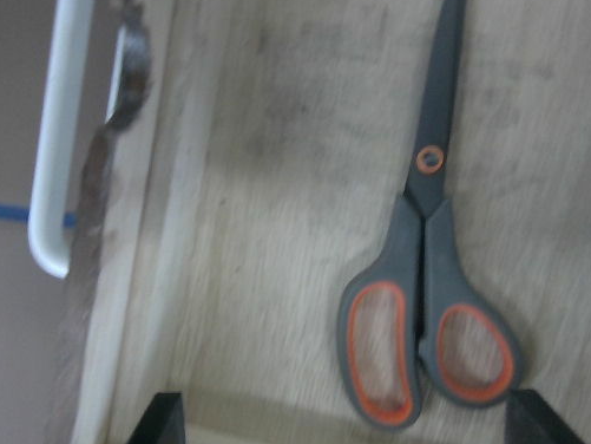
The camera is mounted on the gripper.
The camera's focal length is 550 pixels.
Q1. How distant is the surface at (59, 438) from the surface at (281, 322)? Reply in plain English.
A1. Looks like 0.101 metres.

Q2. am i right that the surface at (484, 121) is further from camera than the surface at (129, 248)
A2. yes

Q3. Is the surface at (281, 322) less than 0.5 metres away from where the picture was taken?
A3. yes

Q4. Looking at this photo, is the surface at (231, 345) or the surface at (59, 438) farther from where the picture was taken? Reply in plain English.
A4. Looks like the surface at (231, 345).

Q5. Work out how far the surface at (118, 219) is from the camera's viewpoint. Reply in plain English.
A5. Roughly 0.175 metres from the viewpoint.

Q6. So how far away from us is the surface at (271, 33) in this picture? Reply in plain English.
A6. It's about 0.235 metres away.

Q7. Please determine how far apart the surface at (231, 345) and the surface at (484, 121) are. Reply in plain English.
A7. The distance is about 0.144 metres.

